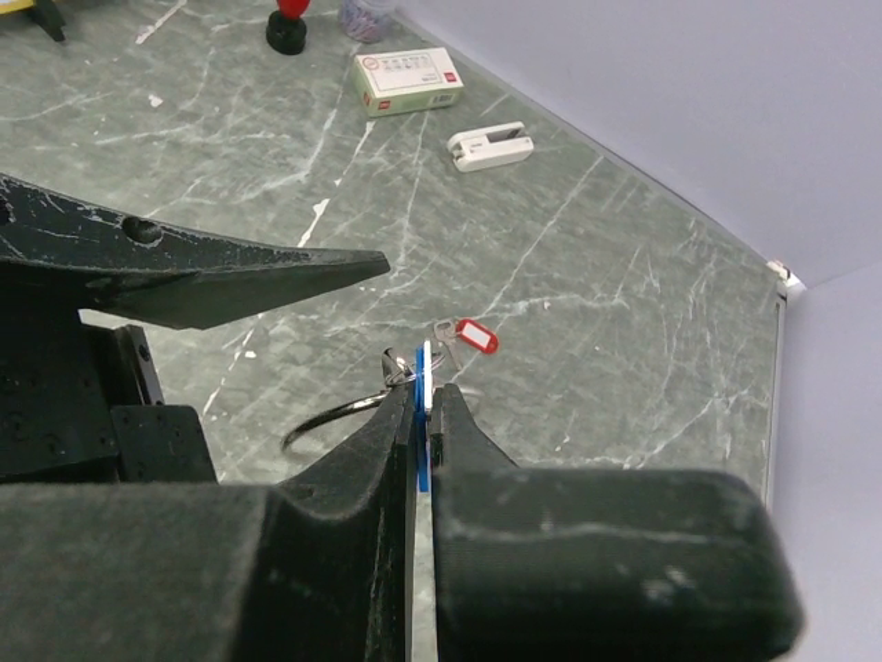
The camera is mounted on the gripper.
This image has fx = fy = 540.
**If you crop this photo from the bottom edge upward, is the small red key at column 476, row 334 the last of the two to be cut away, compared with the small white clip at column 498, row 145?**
No

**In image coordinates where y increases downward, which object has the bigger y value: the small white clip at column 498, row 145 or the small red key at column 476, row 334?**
The small red key

